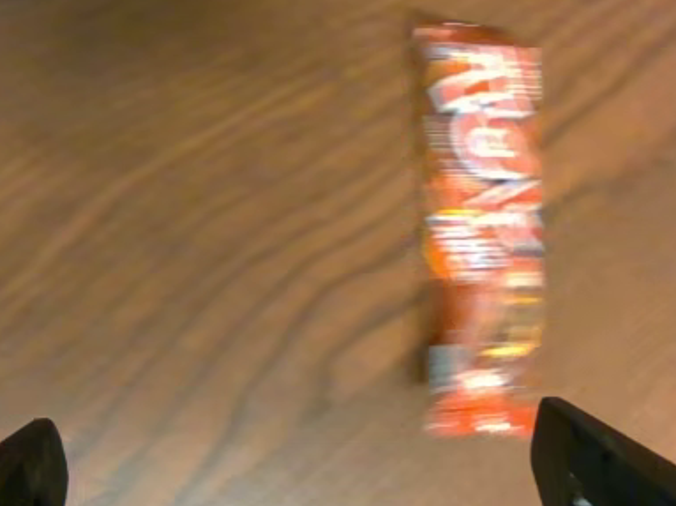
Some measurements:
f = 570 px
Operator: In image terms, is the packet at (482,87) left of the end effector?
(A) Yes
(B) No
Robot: (B) No
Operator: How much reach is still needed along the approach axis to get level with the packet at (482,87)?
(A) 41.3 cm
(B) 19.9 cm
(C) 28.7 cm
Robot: (B) 19.9 cm
